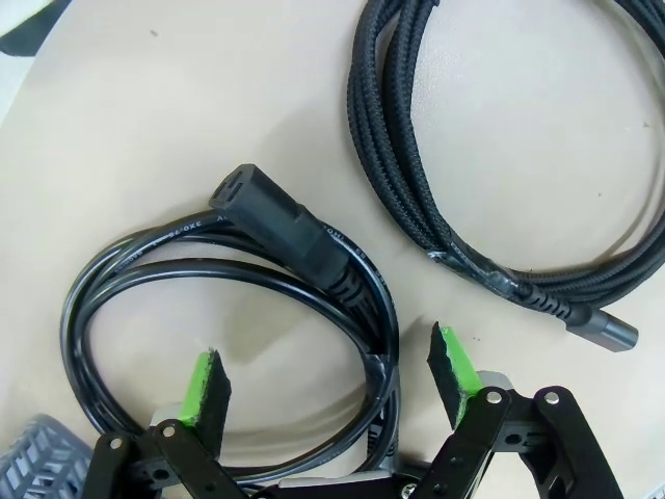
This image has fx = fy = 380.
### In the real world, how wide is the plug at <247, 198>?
~1.6 centimeters

